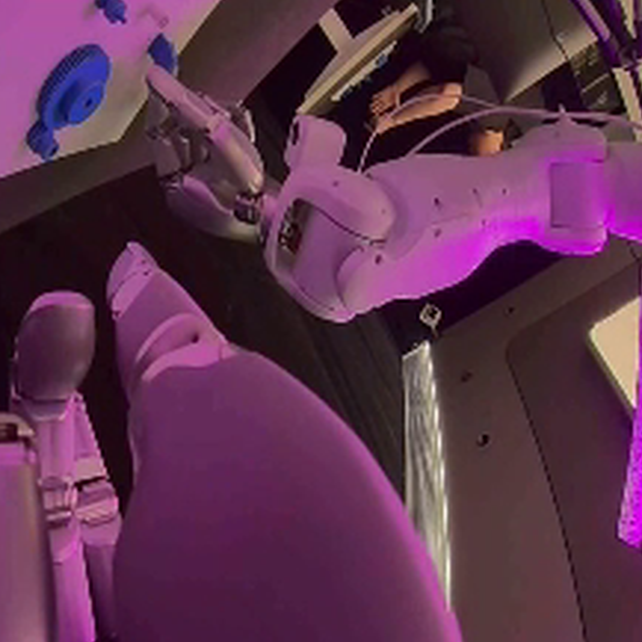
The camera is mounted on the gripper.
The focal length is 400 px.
(1) Is the point at (442, 389) less than 1m away from where the picture was taken?
Solution: No
(2) Is the point at (276, 318) less than 1m away from where the picture was taken?
Solution: No
(3) Is the point at (389, 412) less than 5m away from where the picture was taken?
Solution: Yes
(4) Is the point at (489, 439) less than 1m away from where the picture was taken?
Solution: No
(5) Is the point at (282, 306) less than 3m away from where the picture was taken?
Solution: Yes
